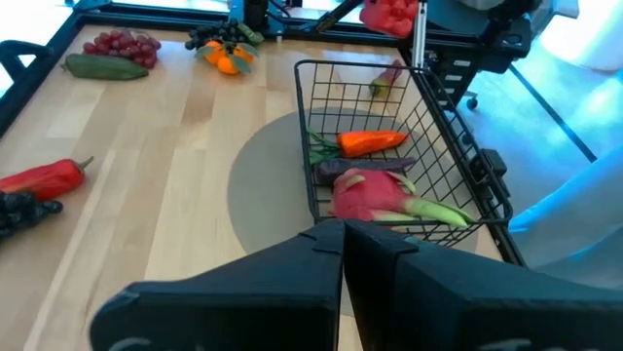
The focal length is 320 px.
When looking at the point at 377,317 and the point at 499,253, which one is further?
the point at 499,253

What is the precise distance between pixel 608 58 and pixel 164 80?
12.136ft

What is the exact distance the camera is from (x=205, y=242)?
1.300 feet

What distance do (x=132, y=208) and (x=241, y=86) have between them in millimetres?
303

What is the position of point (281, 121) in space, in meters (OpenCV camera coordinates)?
(-0.057, -0.100, 0.554)

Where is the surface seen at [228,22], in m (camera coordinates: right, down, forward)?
(-0.174, -0.316, 0.638)

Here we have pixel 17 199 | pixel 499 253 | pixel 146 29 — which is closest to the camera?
pixel 17 199

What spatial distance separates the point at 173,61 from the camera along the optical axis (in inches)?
24.25

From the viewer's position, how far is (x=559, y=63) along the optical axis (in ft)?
9.065

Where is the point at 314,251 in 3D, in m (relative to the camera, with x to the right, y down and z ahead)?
(0.000, 0.016, 0.068)

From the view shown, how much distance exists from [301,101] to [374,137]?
153 millimetres

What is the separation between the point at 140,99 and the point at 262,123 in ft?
0.694

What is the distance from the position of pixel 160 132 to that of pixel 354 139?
1.013 ft

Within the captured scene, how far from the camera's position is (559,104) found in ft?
7.592

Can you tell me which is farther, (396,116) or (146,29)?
(146,29)

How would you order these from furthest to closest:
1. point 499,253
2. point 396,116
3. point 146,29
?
point 146,29, point 396,116, point 499,253

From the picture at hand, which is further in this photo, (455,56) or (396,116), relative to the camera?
(455,56)

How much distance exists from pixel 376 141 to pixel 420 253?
45.6cm

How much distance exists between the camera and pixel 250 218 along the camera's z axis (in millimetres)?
426

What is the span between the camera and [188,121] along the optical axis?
1.714 feet

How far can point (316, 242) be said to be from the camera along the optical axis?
0.245ft

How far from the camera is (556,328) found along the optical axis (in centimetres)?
4.1

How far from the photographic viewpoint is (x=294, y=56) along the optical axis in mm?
693
